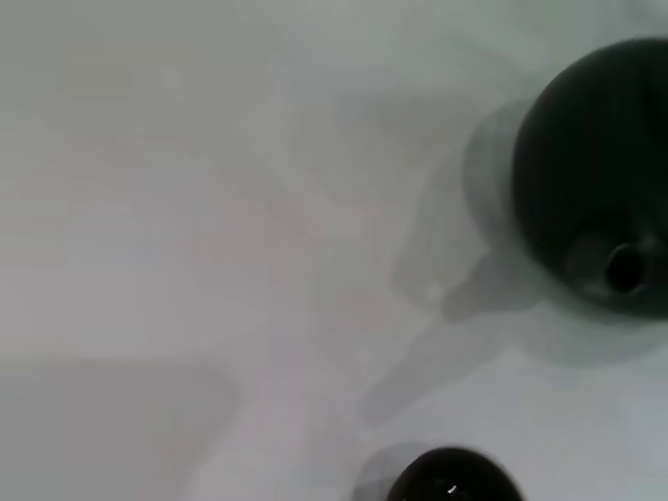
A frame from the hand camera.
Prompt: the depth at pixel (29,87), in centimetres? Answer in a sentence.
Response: The estimated depth of pixel (29,87) from the camera is 30.3 cm.

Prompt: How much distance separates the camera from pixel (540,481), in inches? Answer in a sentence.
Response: Pixel (540,481) has a depth from the camera of 10.1 in.

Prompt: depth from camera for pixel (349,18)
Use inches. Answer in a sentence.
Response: Measured from the camera, pixel (349,18) is 14.4 in away.

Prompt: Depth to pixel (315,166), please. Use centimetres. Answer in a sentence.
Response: Seen from the camera, pixel (315,166) lies at a depth of 30.8 cm.

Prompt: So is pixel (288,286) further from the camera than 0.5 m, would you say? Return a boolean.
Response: False

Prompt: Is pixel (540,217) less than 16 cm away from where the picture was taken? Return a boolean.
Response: False

